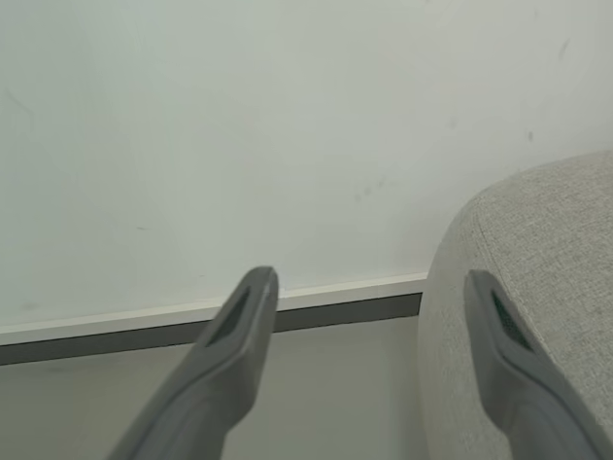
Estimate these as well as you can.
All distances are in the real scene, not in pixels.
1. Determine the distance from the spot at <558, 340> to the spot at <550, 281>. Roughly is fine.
3 cm
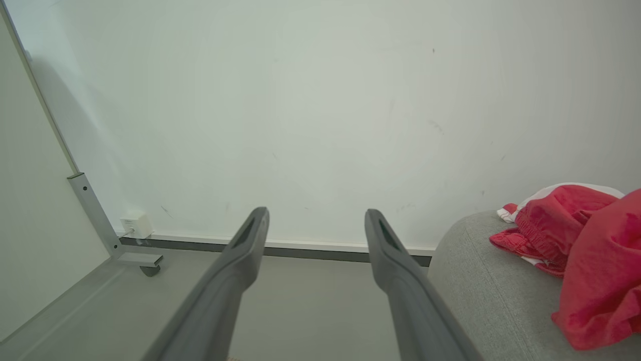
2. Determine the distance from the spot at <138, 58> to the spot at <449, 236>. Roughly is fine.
90 cm
